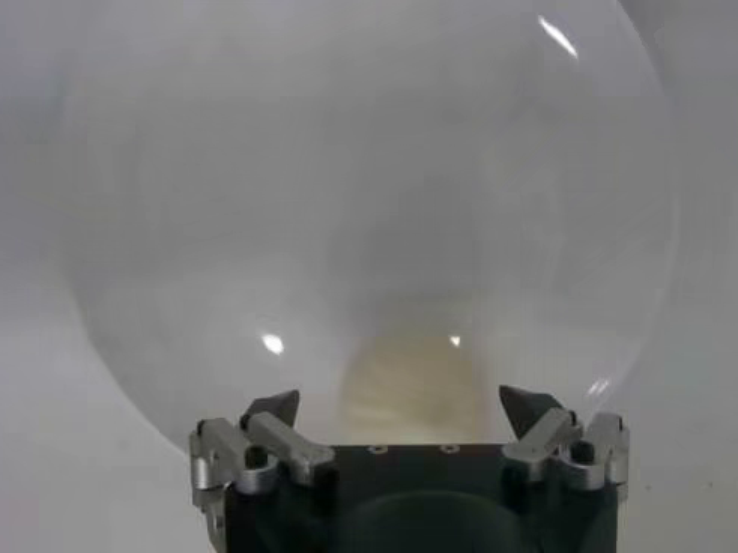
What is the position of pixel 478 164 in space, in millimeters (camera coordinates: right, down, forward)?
(58, -59, 263)

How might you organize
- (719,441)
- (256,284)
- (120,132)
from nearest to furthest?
(120,132), (256,284), (719,441)

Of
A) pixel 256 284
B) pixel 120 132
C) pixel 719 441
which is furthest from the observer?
pixel 719 441

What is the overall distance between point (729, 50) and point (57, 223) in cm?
37.1

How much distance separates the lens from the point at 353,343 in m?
0.28

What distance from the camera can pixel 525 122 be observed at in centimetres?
25.9

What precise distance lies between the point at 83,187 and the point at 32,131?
49 millimetres

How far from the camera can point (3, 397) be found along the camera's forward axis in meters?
0.27

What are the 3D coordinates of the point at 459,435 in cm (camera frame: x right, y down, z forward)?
(5.3, 9.3, 28.7)

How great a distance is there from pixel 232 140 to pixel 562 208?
0.583 feet

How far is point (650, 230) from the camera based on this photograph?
10.39 inches

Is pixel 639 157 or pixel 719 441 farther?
pixel 719 441

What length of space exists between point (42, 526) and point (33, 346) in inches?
4.27

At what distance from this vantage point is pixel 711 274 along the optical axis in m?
0.28

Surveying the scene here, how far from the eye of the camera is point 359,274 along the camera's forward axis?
269 mm

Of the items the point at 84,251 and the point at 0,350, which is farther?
the point at 0,350

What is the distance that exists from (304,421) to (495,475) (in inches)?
6.01

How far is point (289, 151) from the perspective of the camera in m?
0.26

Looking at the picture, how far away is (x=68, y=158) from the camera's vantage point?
231mm

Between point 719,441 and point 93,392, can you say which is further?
point 719,441

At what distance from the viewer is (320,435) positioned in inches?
11.15

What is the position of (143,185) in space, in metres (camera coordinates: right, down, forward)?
(-0.110, -0.044, 0.243)

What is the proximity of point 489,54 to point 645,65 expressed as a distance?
7.7 centimetres
